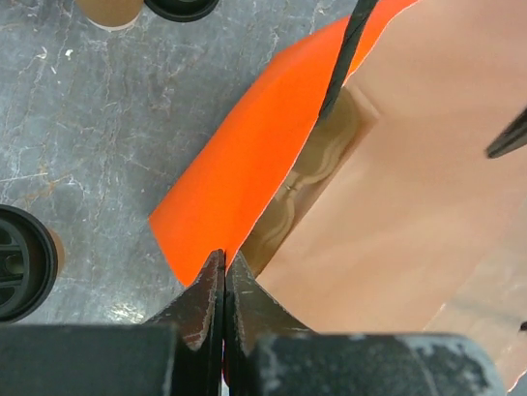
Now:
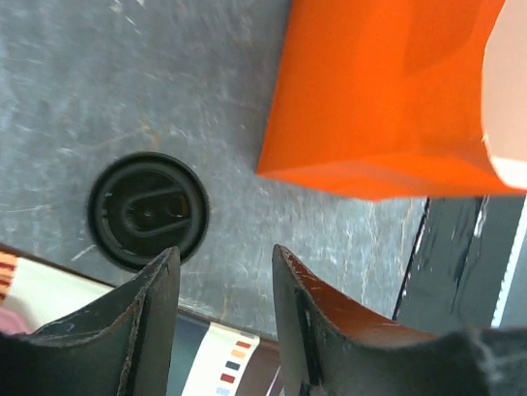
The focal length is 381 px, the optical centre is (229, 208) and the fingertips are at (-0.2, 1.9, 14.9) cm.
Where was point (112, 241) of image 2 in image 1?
out of view
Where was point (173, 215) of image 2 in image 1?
[9, 272]
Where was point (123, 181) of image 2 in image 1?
out of view
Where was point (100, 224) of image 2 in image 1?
out of view
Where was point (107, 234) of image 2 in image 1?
out of view
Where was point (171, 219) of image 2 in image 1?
[4, 276]
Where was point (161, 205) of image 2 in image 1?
[0, 260]
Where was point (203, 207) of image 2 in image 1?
[43, 270]
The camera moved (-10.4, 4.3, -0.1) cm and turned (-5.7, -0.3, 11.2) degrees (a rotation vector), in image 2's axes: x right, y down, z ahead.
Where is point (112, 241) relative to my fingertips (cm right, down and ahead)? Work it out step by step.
Match in image 1: out of view, so can't triangulate
Depth ≈ 26.0 cm
Right of the camera = (x − centre x) × depth ÷ focal length = (112 − 229) × 26.0 ÷ 381 = -8.0 cm
Down from the camera = (y − centre y) × depth ÷ focal length = (241 − 208) × 26.0 ÷ 381 = 2.3 cm
Offset = (right, down, depth) − fingertips = (-8.0, 2.3, 26.0) − (-0.2, 1.9, 14.9) = (-7.8, 0.4, 11.1) cm
Is that point where the fingertips would close? no
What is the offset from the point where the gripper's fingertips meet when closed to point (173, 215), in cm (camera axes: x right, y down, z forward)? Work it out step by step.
Match in image 1: (9, 272)
Lens distortion: small
Without the rotation = (9, 272) rotated by (5.7, 0.3, -11.2) degrees = (28, 274)
Shift in x = 28 − 173 = -145 px
Pixels from centre = 28 − 229 = -201 px
Depth = (focal length × move right − pixels from centre × move ahead) ÷ shift = (381 × (-10.4) − (-201) × (-0.1)) ÷ (-145) = (-3962.4 − 20.1) ÷ (-145) = -3982.5 ÷ (-145) = 27.5 cm
Right of the camera = (x − centre x) × depth ÷ focal length = (173 − 229) × 27.5 ÷ 381 = -4.0 cm
Down from the camera = (y − centre y) × depth ÷ focal length = (215 − 208) × 27.5 ÷ 381 = 0.5 cm
Offset = (right, down, depth) − fingertips = (-4.0, 0.5, 27.5) − (-0.2, 1.9, 14.9) = (-3.8, -1.4, 12.6) cm
Is that point where the fingertips would close? no
